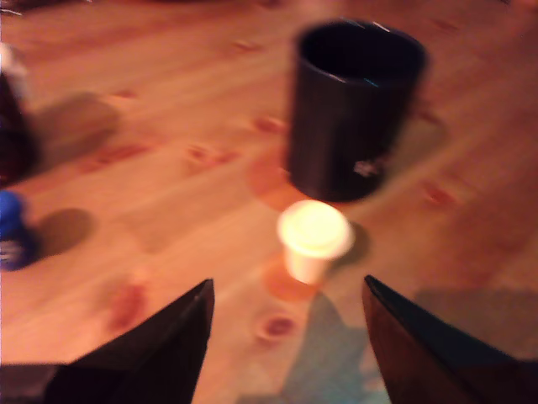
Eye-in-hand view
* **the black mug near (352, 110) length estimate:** 12.2 centimeters
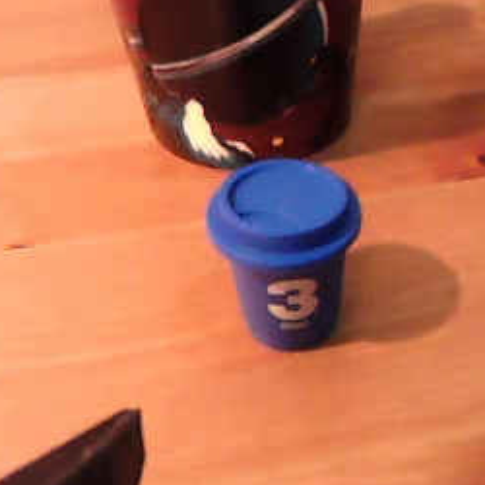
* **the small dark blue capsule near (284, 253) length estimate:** 4.8 centimeters
